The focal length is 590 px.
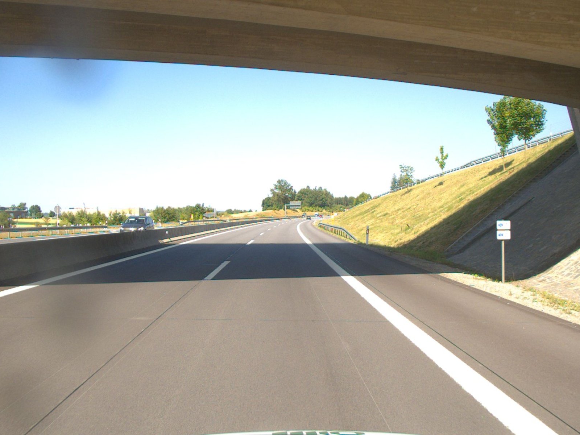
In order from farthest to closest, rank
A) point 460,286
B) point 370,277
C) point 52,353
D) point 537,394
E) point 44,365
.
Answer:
point 370,277
point 460,286
point 52,353
point 44,365
point 537,394

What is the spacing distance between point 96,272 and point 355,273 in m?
7.12

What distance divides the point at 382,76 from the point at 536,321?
1638 centimetres

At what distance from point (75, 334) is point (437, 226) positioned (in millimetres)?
30895

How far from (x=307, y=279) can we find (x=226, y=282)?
215 cm

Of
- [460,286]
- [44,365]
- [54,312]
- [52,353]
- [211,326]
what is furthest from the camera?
[460,286]

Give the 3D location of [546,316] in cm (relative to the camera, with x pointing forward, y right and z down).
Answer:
(943, 412, 152)

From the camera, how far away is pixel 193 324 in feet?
27.4

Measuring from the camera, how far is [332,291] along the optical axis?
12254 millimetres

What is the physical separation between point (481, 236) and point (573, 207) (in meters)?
5.81

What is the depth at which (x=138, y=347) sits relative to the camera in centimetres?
689

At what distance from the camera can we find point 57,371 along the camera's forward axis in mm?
5744

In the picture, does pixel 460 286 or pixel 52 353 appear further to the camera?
pixel 460 286

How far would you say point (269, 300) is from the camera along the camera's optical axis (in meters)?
10.9

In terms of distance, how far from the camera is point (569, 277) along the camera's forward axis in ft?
55.9

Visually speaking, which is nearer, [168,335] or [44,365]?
[44,365]

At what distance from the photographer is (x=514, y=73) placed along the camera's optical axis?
25253 mm

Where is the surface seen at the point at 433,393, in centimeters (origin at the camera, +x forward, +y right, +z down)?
(524, 128, 149)

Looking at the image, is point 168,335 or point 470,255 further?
point 470,255

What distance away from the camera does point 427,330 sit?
26.4 feet

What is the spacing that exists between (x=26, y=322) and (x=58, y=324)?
20.6 inches

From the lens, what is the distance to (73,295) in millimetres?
11271

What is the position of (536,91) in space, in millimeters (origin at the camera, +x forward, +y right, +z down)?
(25703, 10813, -5264)
